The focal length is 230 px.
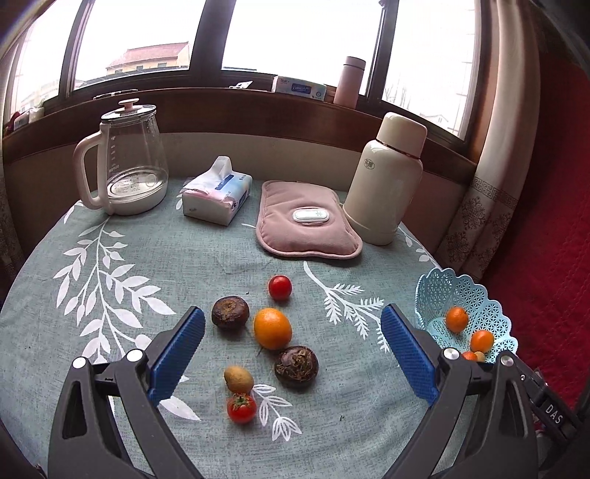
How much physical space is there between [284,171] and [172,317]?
46.7 cm

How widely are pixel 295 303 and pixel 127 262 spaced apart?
0.779ft

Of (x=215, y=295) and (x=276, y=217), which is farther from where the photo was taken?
(x=276, y=217)

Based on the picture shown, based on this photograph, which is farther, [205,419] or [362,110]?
[362,110]

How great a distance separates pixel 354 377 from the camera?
20.3cm

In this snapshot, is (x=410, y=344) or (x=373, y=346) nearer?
(x=410, y=344)

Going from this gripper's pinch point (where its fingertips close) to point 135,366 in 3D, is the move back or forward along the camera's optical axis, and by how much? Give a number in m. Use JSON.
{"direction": "back", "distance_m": 0.074}

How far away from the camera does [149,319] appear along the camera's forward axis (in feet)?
0.674

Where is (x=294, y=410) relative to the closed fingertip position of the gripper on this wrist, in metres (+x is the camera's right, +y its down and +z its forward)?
(0.002, 0.119, 0.038)

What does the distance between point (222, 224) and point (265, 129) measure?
286 millimetres

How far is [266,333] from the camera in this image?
207 mm

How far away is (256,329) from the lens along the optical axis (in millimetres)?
213

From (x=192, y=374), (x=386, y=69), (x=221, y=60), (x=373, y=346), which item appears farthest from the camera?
(x=386, y=69)

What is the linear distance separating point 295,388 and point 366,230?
0.313m

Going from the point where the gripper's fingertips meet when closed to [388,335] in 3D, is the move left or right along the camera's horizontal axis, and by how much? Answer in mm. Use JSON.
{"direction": "right", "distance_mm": 50}

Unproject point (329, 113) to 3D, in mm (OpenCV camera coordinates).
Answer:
(94, -331, 507)

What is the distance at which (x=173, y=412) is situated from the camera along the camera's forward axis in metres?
0.139

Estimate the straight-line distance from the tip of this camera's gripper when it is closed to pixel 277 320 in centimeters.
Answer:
9.4

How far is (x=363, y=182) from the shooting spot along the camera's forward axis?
0.389m

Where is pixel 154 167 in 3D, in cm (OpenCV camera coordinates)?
(-25.7, -14.2, 35.0)

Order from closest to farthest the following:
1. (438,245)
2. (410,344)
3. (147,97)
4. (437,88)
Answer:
(410,344)
(147,97)
(437,88)
(438,245)

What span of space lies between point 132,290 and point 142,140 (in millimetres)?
261

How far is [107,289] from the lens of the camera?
0.212 metres

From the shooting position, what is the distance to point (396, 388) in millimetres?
194

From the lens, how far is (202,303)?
0.804 feet

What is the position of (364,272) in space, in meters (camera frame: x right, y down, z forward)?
(0.113, 0.046, 0.343)

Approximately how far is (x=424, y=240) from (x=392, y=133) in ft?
2.281
